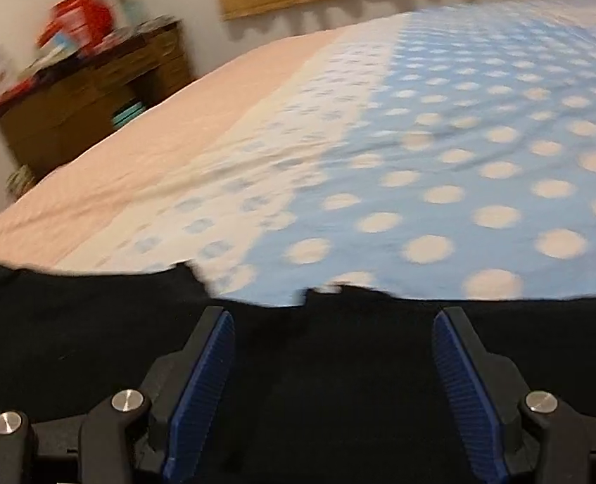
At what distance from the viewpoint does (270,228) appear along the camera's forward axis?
0.348m

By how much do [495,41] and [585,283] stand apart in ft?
2.195

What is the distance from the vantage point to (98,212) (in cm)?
47.8

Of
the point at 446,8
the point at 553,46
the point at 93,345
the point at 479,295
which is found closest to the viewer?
the point at 479,295

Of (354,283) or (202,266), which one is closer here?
(354,283)

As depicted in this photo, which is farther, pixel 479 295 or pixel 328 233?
pixel 328 233

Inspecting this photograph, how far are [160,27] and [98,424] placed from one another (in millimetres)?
2535

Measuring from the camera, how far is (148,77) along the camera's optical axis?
2208mm

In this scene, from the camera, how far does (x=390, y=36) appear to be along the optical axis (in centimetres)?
94.3

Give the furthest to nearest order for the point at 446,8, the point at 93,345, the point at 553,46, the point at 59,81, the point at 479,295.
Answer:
1. the point at 59,81
2. the point at 446,8
3. the point at 553,46
4. the point at 93,345
5. the point at 479,295

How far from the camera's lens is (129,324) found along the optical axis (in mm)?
270

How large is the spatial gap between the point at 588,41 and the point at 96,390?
0.830 meters

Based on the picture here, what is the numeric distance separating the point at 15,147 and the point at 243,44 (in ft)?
4.590

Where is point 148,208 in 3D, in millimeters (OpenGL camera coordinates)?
(-164, 34, -454)

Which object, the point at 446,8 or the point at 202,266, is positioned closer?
the point at 202,266

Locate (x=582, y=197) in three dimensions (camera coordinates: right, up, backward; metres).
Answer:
(0.199, 0.028, -0.256)

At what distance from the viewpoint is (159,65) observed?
7.178ft

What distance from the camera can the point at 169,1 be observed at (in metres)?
2.259

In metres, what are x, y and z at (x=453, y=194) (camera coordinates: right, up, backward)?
(0.117, 0.035, -0.311)

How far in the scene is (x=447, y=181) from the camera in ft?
1.077

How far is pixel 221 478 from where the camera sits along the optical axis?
166 mm

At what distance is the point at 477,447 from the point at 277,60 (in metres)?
1.112

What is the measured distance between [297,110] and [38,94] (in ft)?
5.142
